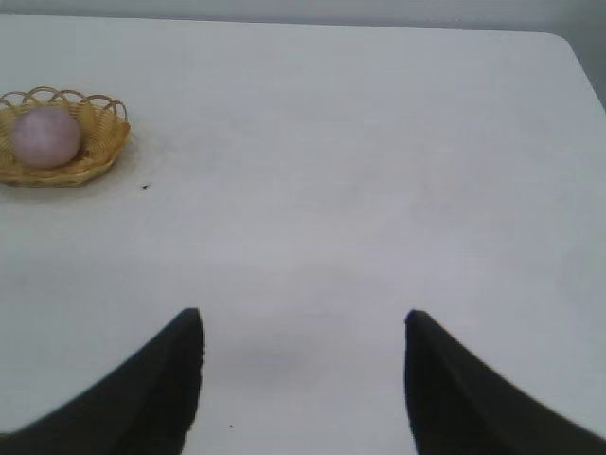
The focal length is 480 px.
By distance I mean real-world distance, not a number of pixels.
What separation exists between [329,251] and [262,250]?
55mm

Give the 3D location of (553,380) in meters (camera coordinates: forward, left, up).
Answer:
(0.326, -0.164, -0.109)

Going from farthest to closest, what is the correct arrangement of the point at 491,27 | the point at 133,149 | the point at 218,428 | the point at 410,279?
the point at 491,27
the point at 133,149
the point at 410,279
the point at 218,428

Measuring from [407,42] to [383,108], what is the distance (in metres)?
0.139

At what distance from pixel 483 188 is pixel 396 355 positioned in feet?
0.609

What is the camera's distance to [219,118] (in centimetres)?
50.7

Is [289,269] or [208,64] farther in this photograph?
[208,64]

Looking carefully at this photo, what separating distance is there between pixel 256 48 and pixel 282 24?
7.0 centimetres

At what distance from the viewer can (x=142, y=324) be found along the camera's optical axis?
0.358 m

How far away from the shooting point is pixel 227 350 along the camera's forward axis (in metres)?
0.343

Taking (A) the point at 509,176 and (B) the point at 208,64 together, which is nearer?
(A) the point at 509,176

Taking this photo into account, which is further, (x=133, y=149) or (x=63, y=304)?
(x=133, y=149)

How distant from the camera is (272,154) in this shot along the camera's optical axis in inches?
18.58

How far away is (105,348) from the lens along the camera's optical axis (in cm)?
34.6

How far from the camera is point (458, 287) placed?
37.3 centimetres

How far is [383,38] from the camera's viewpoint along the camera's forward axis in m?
0.602

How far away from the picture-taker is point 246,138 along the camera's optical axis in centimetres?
48.7

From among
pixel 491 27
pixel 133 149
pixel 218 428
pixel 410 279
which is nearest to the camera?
pixel 218 428

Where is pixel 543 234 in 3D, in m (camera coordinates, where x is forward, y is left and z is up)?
(0.405, -0.196, -0.014)

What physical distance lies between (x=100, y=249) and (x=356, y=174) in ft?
0.759

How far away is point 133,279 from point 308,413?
0.172 m

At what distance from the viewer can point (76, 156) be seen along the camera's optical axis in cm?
46.4

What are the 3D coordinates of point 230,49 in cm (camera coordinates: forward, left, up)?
(59.6, 9.2, 20.5)
